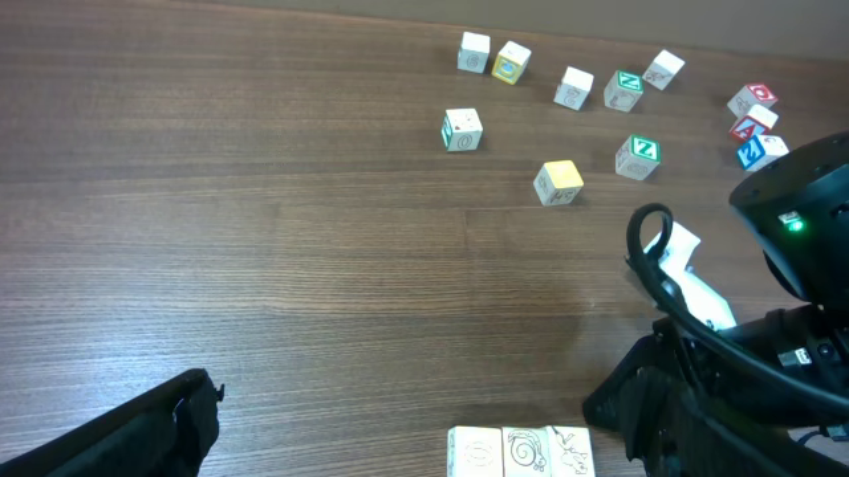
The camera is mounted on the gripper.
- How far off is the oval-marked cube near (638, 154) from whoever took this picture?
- 42.3 cm
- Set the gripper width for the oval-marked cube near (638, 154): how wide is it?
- 4.2 cm
